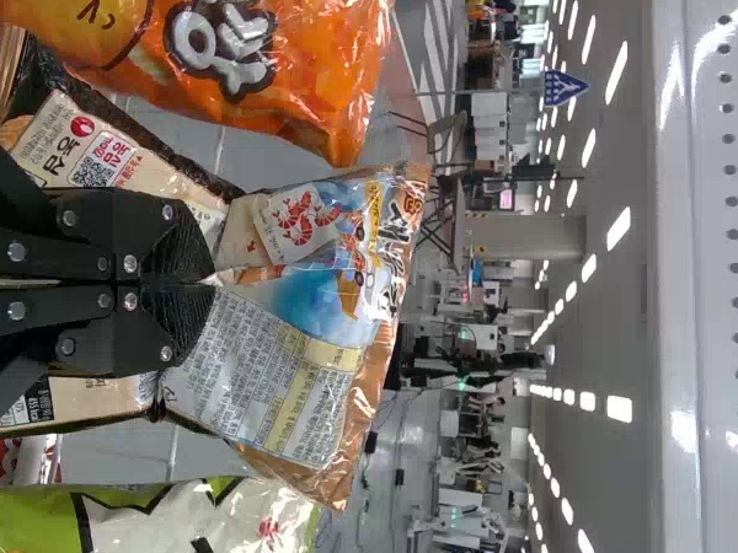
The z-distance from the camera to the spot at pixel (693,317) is 22.4 centimeters.
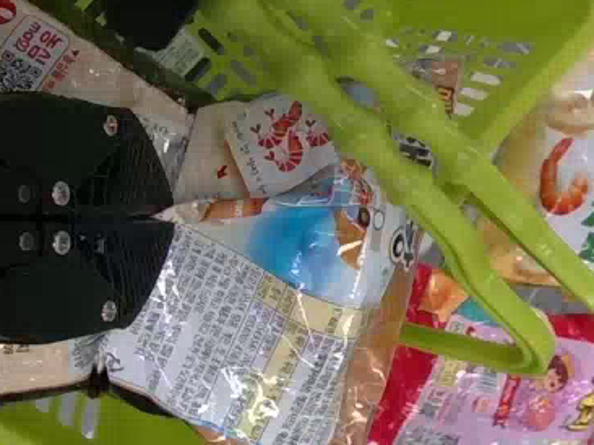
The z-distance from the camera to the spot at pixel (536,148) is 48.4 centimeters.
